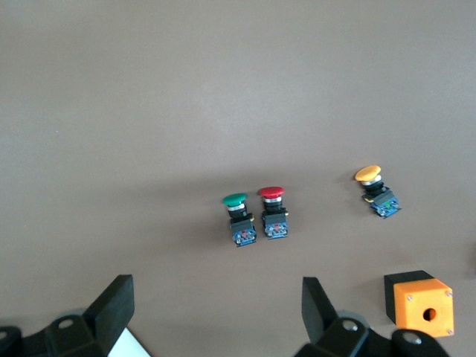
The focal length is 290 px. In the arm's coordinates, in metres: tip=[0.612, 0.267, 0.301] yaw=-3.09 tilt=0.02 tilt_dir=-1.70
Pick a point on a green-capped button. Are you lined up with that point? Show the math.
Green-capped button: at (233, 200)
Going straight down, the gripper lands at: (230, 201)
Offset right in the image: about 0.005 m
Offset up in the image: about 0.001 m
Image right, in the arm's axes = (cos(yaw), sin(yaw)) = (cos(-3.09), sin(-3.09)) = (-0.999, -0.052)
Image up, in the arm's axes = (-sin(yaw), cos(yaw)) = (0.052, -0.999)
Move = offset right * image right + offset up * image up = 0.005 * (-0.999, -0.052) + 0.001 * (0.052, -0.999) = (-0.005, -0.001) m
New position = tip + move = (0.612, 0.267) + (-0.005, -0.001) = (0.607, 0.266) m
Length of the move = sqrt((-0.005)^2 + (-0.001)^2) = 0.005 m
Lined up (within 0.02 m)? 0.005 < 0.02, so yes
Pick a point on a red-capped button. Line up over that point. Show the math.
Red-capped button: at (268, 193)
Going straight down, the gripper lands at: (230, 201)
Offset right in the image: about 0.060 m
Offset up in the image: about 0.011 m
Image right, in the arm's axes = (cos(yaw), sin(yaw)) = (cos(-3.09), sin(-3.09)) = (-0.999, -0.052)
Image up, in the arm's axes = (-sin(yaw), cos(yaw)) = (0.052, -0.999)
Move = offset right * image right + offset up * image up = 0.060 * (-0.999, -0.052) + 0.011 * (0.052, -0.999) = (-0.059, -0.014) m
New position = tip + move = (0.612, 0.267) + (-0.059, -0.014) = (0.553, 0.253) m
Length of the move = sqrt((-0.059)^2 + (-0.014)^2) = 0.061 m
Lined up before moving (within 0.02 m)? 0.061 >= 0.02, so no
